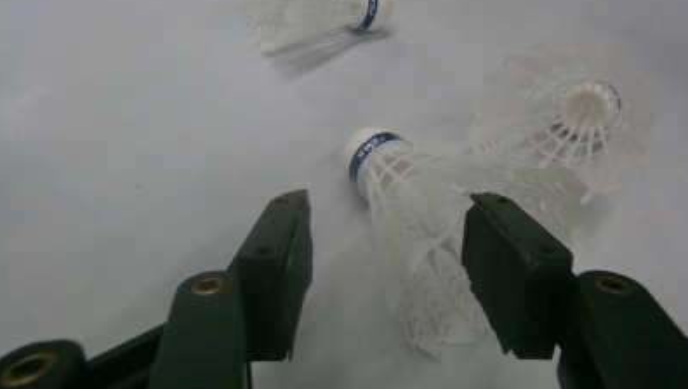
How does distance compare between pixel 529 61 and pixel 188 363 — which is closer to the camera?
pixel 188 363

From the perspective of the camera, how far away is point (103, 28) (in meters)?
0.210

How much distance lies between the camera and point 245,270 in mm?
72

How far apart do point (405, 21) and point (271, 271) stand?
0.737ft

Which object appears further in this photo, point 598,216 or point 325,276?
point 598,216

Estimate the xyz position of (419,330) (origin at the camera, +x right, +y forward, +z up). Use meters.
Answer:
(0.024, 0.119, -0.044)

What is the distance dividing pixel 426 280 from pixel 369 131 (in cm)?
5.8

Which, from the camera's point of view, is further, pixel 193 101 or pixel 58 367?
pixel 193 101

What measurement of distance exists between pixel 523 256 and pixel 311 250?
59 mm

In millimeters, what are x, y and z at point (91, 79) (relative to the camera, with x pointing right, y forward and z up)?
(-121, 182, 55)

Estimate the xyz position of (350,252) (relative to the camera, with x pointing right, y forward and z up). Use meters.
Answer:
(0.002, 0.135, -0.021)

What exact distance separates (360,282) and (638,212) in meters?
0.129

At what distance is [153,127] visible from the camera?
16.6 centimetres

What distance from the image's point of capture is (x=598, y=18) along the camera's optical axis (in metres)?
0.282

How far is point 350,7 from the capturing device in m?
0.208

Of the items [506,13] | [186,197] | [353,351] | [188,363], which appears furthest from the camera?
[506,13]

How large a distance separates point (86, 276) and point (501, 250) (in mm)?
124

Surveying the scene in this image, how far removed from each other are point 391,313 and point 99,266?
9.6 centimetres

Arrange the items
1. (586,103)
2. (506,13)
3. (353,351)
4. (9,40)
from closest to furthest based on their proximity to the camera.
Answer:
(353,351), (586,103), (9,40), (506,13)

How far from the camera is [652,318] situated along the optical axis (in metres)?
0.057

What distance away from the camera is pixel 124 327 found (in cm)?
11.2

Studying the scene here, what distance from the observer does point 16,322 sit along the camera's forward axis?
11.1cm

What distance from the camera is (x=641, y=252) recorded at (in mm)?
147
